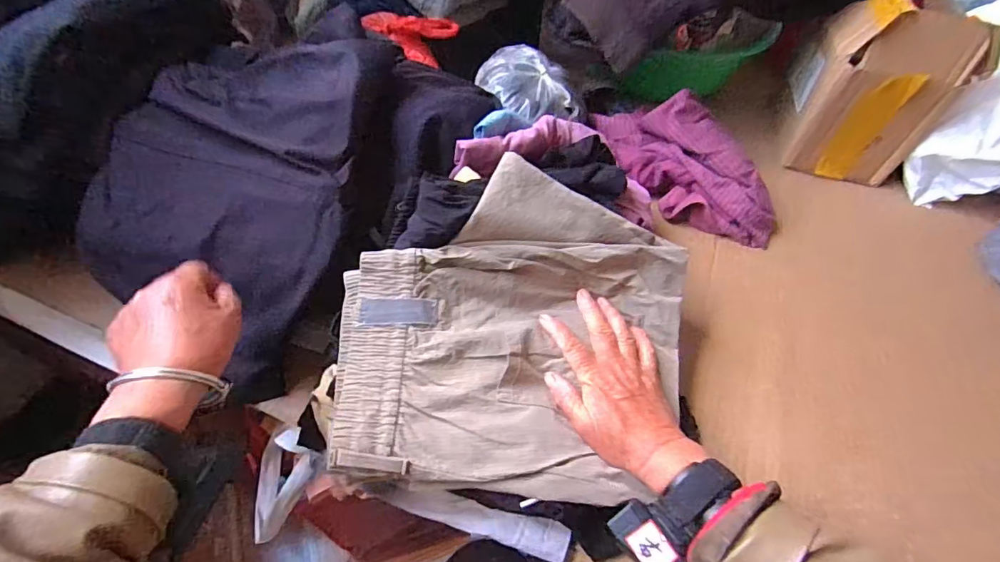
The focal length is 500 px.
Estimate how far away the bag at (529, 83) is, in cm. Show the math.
Endpoints: (489, 56), (578, 120)
True size ≈ 14.6 cm
Apparent size = √((578 − 489)² + (120 − 56)²) = 110 px
Depth = focal length × true size / apparent size = 500 × 14.6 / 110 = 66.4 cm
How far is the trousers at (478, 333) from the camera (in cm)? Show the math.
Endpoints: (340, 326), (680, 326)
True size ≈ 28.9 cm
Apparent size = 680 − 340 = 340 px
Depth = focal length × true size / apparent size = 500 × 28.9 / 340 = 42.5 cm
